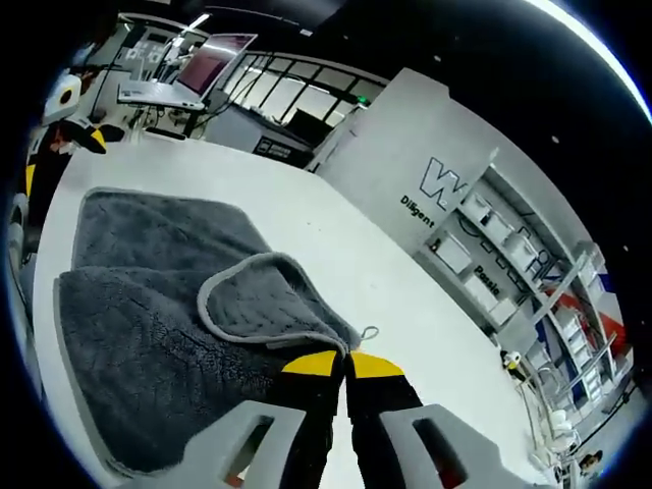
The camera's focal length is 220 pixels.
**Question:** Distance, the spot at pixel column 449, row 165 to the stand at column 191, row 123 (meters)? Number only.
**Answer:** 2.67

**Question:** Range to the stand at column 191, row 123 (meters)? Number only.
**Answer:** 0.51

**Question:** Is the distance from the camera to the spot at pixel column 449, row 165 smaller than the distance from the camera to the spot at pixel column 268, row 281?
**Answer:** no

